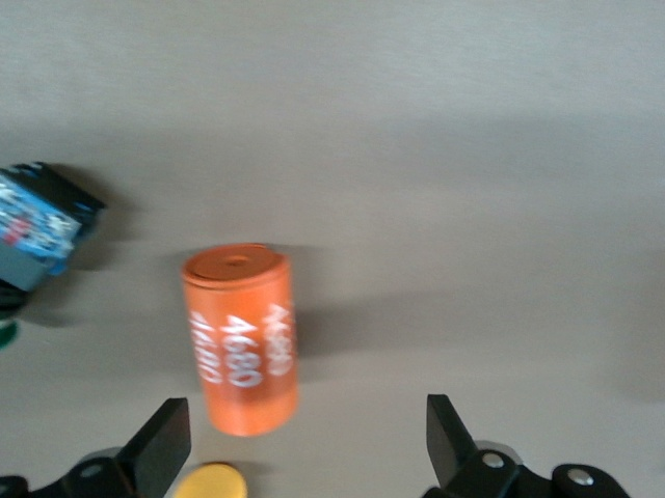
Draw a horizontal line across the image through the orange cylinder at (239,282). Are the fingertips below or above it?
below
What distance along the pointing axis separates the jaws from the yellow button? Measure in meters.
approx. 0.061 m
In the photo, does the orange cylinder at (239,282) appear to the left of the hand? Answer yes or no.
yes
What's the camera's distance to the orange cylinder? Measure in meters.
approx. 0.164 m
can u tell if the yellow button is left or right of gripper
left
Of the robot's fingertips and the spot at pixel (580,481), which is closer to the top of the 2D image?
the robot's fingertips
